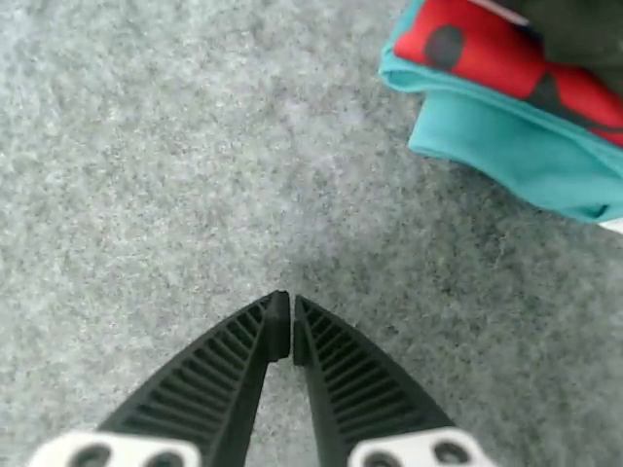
true distance the teal shirt seen at (506, 146) to the spot at (285, 305): 2.8 inches
depth of the teal shirt seen at (506, 146): 4.2 inches
Euclidean distance the red shirt seen at (487, 49) to the spot at (14, 177): 6.1 inches
the spot at (418, 342) distance to camera: 5.1 inches
straight-line distance the spot at (155, 233) to the spot at (203, 277): 0.9 inches
the spot at (46, 438)–the spot at (418, 342) distance: 4.7 inches
which farther the spot at (46, 438) vs the red shirt seen at (487, 49): the spot at (46, 438)
sensor-to-spot at (155, 233) distance: 5.6 inches
